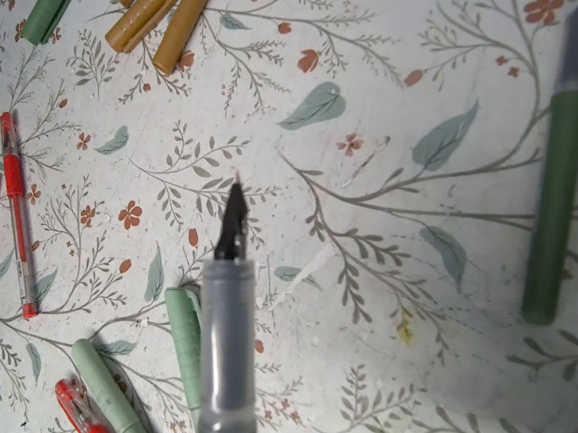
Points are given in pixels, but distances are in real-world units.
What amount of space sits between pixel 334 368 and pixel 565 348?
0.084 meters

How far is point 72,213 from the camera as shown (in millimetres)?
250

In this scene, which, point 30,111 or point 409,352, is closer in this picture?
point 409,352

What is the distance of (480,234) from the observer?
6.84 inches

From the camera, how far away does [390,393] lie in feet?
0.558

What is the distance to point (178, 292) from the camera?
0.199 m

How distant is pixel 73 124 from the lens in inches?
10.48

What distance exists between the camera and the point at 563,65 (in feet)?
0.564

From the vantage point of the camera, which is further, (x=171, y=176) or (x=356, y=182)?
(x=171, y=176)

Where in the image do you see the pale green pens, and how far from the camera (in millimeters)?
(111, 394), 200 millimeters

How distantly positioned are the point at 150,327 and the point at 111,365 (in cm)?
3.4

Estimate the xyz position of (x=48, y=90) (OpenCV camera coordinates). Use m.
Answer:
(-0.179, -0.087, 0.282)

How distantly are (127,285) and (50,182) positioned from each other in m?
0.101

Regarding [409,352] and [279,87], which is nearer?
[409,352]

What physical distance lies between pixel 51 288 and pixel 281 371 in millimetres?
165

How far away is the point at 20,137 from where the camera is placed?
0.283 meters

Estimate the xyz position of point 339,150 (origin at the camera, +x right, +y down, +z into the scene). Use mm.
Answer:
(22, -29, 200)

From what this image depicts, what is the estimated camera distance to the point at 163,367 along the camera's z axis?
0.675 feet
